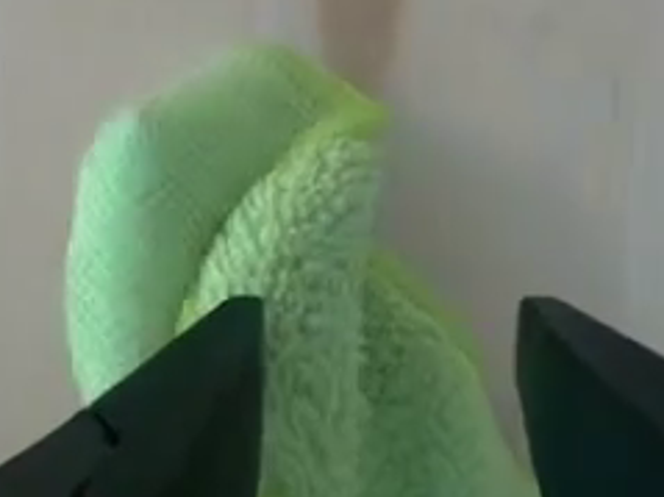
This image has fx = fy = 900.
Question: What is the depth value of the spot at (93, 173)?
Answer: 13.3 cm from the camera.

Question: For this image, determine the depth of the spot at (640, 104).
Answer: Approximately 15.9 cm.

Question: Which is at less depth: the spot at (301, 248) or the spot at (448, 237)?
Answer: The spot at (301, 248) is closest.

